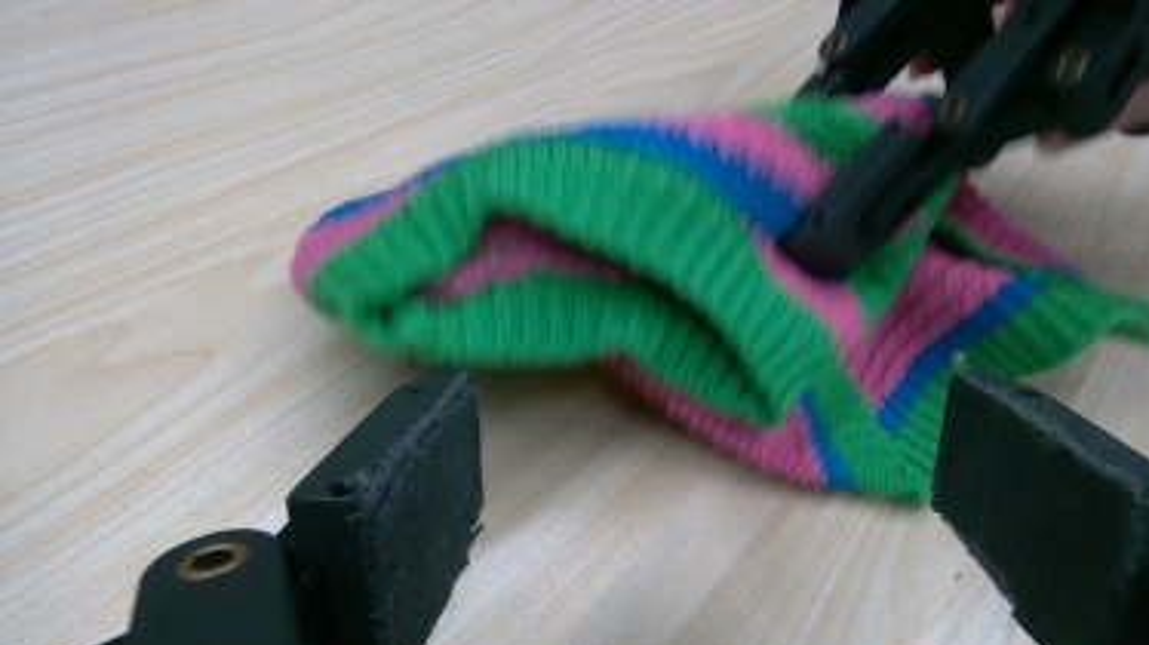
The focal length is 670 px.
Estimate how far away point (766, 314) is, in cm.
14.1
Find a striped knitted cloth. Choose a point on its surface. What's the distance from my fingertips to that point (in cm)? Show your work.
Where the fingertips would meet: at (712, 406), depth ≈ 11.2 cm
Striped knitted cloth: at (566, 250), depth ≈ 14.2 cm
Forward = object depth - fingertip depth = 14.2 - 11.2 = 3.0 cm
Right of the fingertips ≈ -2.8 cm
Down from the fingertips ≈ -3.2 cm
Total distance = √(forward² + right² + down²) = √(3.0² + (-2.8)² + (-3.2)²) = 5.2 cm
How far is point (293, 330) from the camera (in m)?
0.17
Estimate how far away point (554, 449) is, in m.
0.16
